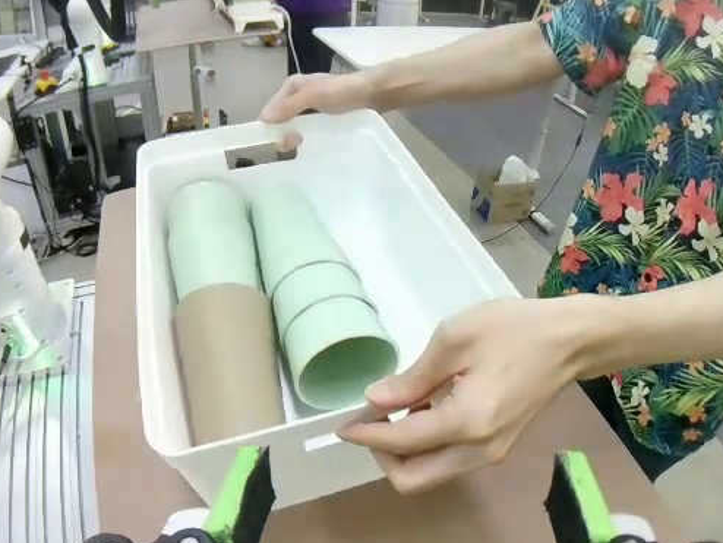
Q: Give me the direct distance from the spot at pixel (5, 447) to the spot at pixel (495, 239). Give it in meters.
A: 2.160 meters
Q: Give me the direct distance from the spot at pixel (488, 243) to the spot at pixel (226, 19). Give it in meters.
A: 1.623 meters
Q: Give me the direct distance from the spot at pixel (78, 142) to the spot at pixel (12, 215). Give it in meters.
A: 2.180 meters
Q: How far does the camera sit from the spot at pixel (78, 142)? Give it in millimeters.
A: 2558 millimeters
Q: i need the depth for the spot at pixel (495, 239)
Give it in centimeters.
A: 240.5 centimeters
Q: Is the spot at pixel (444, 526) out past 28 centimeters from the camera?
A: yes
